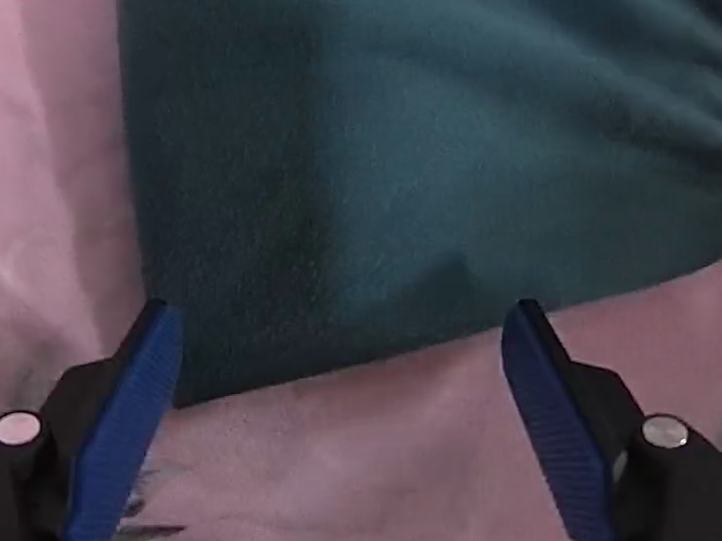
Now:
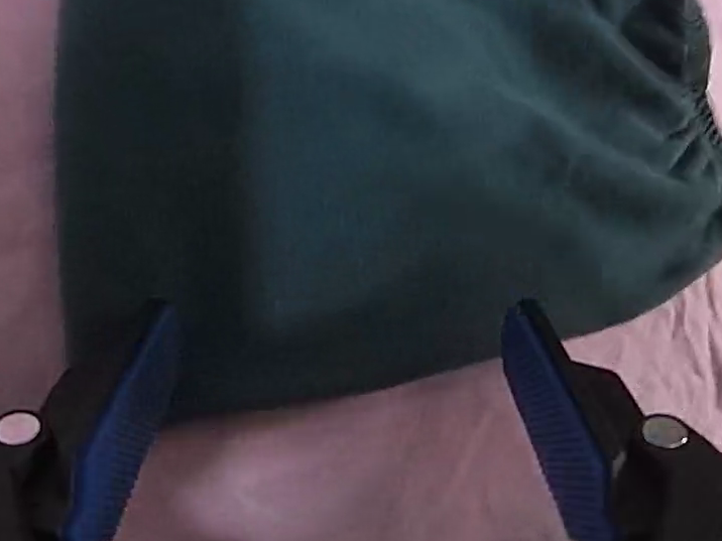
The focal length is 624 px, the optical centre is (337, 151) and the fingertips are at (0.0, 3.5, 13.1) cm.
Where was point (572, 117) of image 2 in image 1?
[628, 88]
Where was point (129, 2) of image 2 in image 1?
[178, 7]
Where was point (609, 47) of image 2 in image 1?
[667, 17]
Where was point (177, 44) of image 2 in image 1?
[226, 36]
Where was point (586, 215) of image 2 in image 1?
[644, 180]
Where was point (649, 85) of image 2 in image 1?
[711, 51]
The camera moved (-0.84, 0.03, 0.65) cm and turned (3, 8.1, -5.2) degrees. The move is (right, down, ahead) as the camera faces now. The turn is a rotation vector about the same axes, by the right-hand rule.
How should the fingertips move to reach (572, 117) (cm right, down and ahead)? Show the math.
In image 1: (628, 88)
Lens distortion: too large to triangulate
Depth ≈ 19.1 cm
Right of the camera ≈ 7.6 cm
Down from the camera ≈ -1.1 cm
Offset = (right, down, depth) - fingertips = (7.6, -1.1, 19.1) - (0.0, 3.5, 13.1) = (7.6, -4.6, 6.0) cm
Would closing now pinch that exact spot? no
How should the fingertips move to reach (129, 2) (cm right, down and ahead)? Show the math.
In image 1: (178, 7)
Lens distortion: too large to triangulate
Depth ≈ 14.4 cm
Right of the camera ≈ -5.1 cm
Down from the camera ≈ -3.7 cm
Offset = (right, down, depth) - fingertips = (-5.1, -3.7, 14.4) - (0.0, 3.5, 13.1) = (-5.1, -7.2, 1.3) cm
Would closing now pinch that exact spot? no
